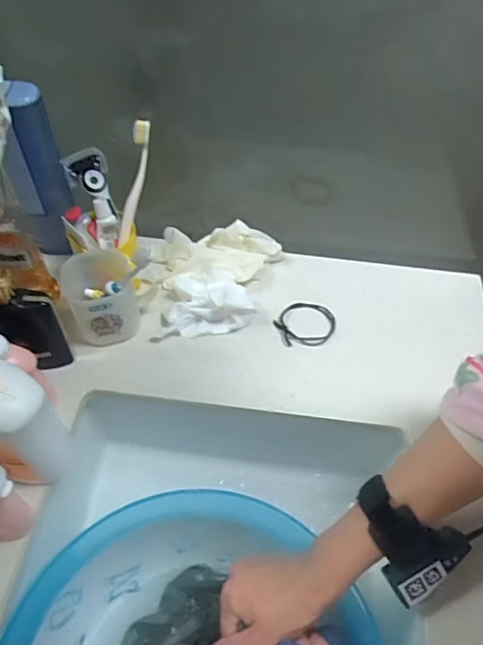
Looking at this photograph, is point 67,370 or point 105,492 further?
point 105,492

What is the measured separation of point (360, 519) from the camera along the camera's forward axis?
385mm

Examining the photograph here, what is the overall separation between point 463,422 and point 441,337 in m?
0.255

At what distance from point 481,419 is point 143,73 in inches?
28.33

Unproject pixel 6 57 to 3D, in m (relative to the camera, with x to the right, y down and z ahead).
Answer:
(-0.266, -0.299, 0.553)

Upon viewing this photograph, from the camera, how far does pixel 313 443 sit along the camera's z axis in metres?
0.604

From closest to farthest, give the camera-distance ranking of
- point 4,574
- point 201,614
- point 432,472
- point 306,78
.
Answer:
point 432,472, point 4,574, point 201,614, point 306,78

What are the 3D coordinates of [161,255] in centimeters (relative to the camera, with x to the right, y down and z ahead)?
(-10.2, -8.6, 62.5)

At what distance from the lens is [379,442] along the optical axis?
58.3cm

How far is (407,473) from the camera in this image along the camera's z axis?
367mm

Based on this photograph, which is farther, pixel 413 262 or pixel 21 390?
pixel 413 262

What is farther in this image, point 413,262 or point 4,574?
point 413,262

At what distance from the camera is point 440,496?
13.88 inches

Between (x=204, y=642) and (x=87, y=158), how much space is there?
1.735 ft

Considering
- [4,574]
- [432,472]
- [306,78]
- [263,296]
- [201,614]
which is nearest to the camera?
[432,472]

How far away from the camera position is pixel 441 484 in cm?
35.2

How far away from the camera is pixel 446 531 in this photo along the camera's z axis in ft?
1.287

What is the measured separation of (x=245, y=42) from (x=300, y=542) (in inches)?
45.05

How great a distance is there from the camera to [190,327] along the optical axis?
0.562 metres

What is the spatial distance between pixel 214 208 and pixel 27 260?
0.282 m

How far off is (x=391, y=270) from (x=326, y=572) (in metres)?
0.388

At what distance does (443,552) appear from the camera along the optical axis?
0.382 meters

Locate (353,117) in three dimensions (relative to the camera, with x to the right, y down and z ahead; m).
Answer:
(0.283, -0.518, 1.235)
